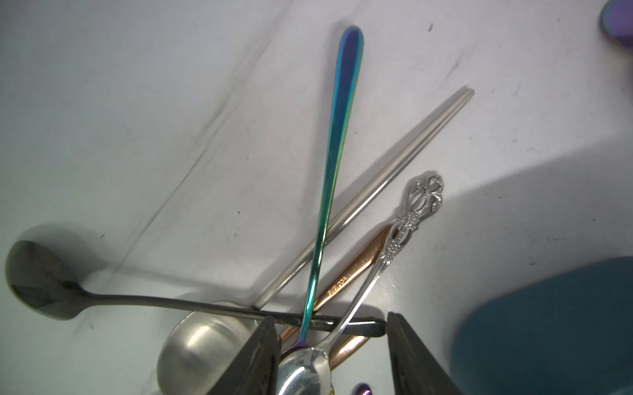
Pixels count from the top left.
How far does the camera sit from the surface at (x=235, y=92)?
~10.7 cm
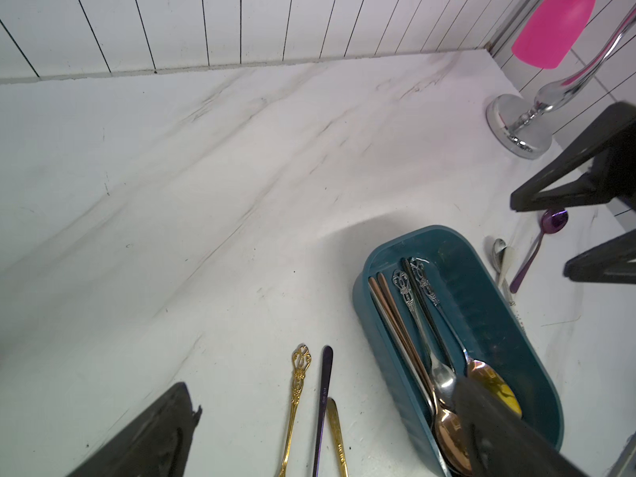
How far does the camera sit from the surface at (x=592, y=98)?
~55.6 cm
